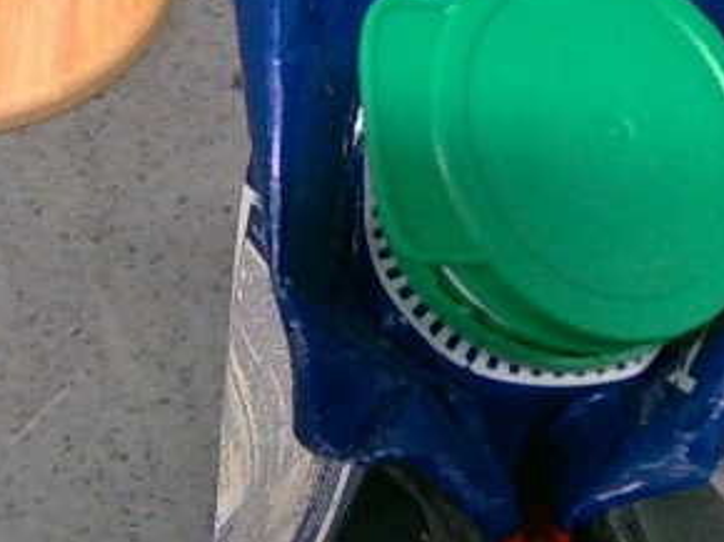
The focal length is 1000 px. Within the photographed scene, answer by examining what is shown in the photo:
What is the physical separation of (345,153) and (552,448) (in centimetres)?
2.7

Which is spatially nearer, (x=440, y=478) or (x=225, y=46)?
(x=440, y=478)

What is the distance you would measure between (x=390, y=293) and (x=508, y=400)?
0.48 inches

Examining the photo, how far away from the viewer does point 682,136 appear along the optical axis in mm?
69

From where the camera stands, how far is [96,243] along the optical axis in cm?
30.4

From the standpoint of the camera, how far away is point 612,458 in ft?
0.247

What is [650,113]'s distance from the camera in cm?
6.9

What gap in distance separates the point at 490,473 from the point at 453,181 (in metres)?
0.023

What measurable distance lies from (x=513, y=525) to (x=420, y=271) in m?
0.021

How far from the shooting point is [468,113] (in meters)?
0.065

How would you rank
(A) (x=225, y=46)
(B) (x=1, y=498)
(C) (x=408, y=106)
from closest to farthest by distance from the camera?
(C) (x=408, y=106)
(B) (x=1, y=498)
(A) (x=225, y=46)

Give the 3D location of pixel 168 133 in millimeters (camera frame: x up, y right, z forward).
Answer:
(45, -63, 327)

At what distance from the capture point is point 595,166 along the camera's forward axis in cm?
6.7

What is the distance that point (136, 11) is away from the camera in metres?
0.337

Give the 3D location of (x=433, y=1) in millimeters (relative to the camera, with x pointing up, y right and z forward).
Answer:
(19, 5, 68)

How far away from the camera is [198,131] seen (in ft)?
1.076

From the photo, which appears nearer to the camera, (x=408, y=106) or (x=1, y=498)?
(x=408, y=106)

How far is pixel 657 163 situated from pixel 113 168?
0.888 ft

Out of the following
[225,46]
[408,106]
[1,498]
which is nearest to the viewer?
[408,106]

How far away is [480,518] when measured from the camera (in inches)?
2.85

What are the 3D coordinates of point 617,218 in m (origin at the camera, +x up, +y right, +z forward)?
(0.004, 0.017, 0.066)

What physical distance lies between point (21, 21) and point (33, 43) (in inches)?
0.44

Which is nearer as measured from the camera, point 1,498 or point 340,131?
point 340,131
